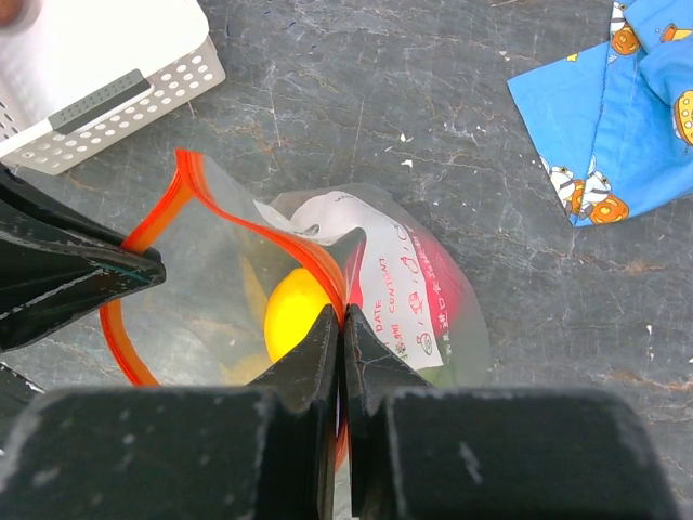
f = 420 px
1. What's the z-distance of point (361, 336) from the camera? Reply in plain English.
It's about 111 mm away.
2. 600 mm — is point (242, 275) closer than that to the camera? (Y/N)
Y.
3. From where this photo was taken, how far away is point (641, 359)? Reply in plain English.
About 378 mm.
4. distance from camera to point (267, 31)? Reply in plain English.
Looks like 409 mm.
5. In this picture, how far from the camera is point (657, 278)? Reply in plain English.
384 mm or so.
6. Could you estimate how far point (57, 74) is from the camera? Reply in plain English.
About 409 mm from the camera.
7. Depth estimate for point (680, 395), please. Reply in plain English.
375 mm, roughly.
